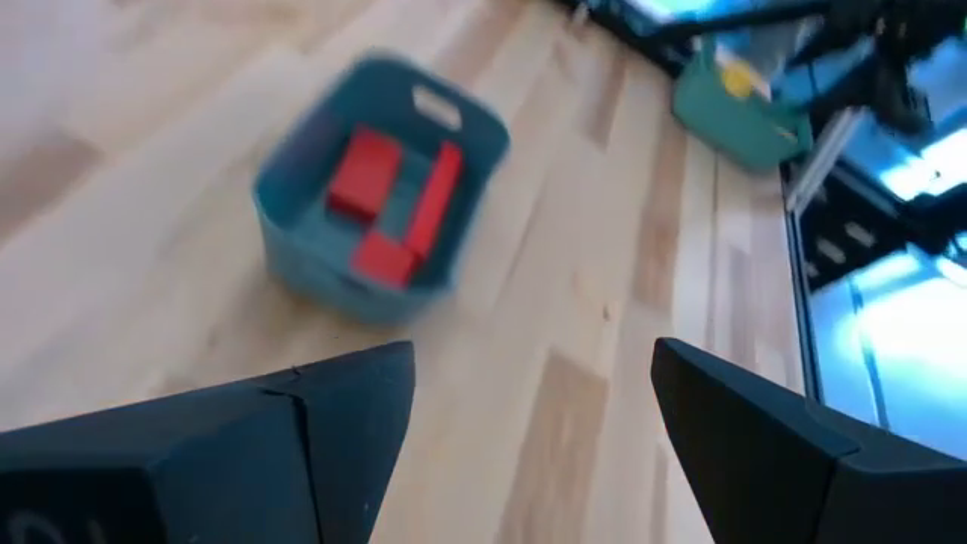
Estimate the distance from the camera to the red bar located at [384, 259].
Answer: 25.9 cm
The block located at [364, 179]: how wide?
Answer: 3.3 cm
How far away does the block located at [364, 179] sit from the point where this was shot?
Answer: 29.7 cm
Roughly how far is the red bar located at [384, 259] from the block located at [364, 179] in the actual scene?
Answer: 6.6 cm
